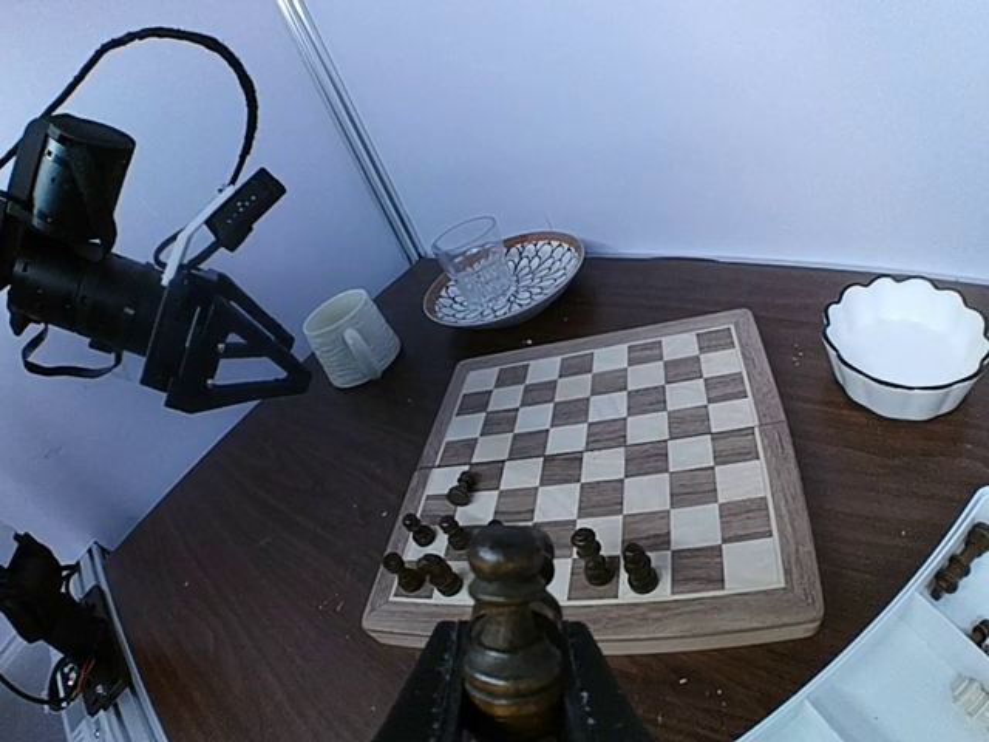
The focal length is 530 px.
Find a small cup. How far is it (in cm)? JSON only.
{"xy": [351, 339], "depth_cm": 56.8}
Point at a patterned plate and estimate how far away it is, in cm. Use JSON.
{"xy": [544, 258], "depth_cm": 66.3}
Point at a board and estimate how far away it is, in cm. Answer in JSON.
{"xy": [643, 433], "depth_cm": 36.5}
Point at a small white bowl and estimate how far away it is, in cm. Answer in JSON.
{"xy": [904, 340], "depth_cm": 34.2}
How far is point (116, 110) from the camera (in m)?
0.519
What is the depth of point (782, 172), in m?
0.460
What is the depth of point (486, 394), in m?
0.471
